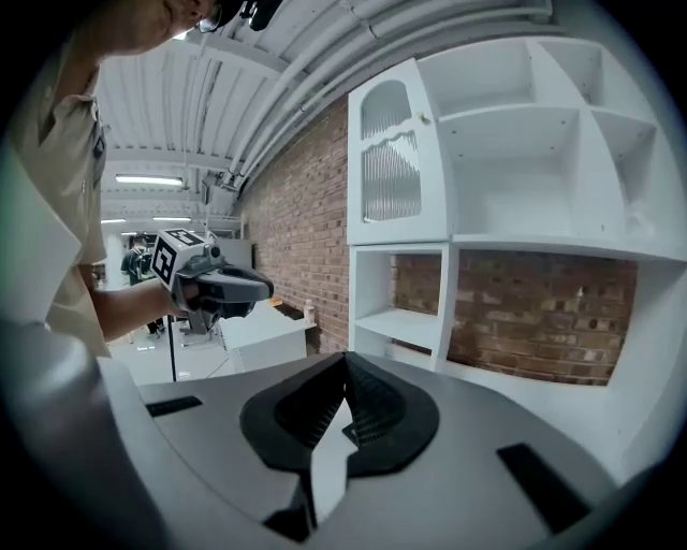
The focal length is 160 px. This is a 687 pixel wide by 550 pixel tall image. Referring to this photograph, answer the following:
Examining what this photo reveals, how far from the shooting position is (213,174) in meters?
2.35

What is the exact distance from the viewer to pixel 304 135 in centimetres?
124.0

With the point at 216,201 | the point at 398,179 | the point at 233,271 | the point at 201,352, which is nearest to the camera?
the point at 233,271

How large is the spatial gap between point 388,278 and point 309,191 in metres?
0.97

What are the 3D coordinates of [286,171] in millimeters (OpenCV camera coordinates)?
(-618, -1088, 1471)

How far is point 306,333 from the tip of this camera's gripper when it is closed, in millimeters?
1356

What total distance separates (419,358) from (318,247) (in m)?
0.92

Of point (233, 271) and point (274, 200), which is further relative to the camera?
point (274, 200)

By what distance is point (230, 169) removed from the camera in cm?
178.9

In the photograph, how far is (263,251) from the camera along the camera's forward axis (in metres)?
1.94

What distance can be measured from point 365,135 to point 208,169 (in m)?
2.99

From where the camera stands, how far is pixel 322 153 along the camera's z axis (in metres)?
1.07

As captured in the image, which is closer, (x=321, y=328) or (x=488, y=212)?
(x=488, y=212)

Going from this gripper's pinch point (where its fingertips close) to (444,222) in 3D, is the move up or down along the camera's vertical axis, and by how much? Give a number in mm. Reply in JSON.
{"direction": "up", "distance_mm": 168}

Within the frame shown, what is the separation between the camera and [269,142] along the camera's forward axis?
1.38 meters

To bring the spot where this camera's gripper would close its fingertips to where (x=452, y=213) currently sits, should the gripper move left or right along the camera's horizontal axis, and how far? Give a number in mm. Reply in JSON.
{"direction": "right", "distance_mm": 256}

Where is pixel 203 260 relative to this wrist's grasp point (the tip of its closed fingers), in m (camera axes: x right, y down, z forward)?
(-0.206, -0.076, 0.092)

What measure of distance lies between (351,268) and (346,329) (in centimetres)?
60.8

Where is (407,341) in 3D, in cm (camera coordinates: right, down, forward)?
(16.6, 17.5, 40.2)

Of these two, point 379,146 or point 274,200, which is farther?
point 274,200

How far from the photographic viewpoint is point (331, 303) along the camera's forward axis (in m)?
1.09

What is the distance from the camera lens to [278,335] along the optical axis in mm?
958

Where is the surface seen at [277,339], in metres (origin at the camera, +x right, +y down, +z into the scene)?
(-0.433, 0.412, 0.954)

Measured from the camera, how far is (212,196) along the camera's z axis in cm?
272.4

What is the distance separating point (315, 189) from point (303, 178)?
0.24 m

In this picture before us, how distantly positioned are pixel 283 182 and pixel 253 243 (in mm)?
1134

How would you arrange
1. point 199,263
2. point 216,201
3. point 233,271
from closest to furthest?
point 199,263, point 233,271, point 216,201
